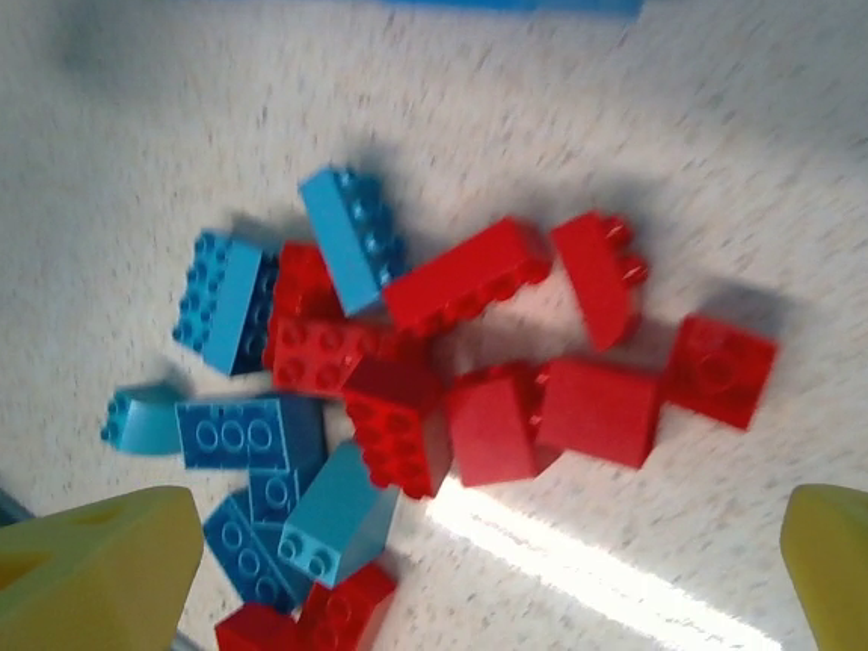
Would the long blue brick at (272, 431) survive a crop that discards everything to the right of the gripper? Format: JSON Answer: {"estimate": "yes"}
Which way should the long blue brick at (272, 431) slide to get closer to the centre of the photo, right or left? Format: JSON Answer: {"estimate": "right"}
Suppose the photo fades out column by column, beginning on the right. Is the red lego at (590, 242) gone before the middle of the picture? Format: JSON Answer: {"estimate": "yes"}
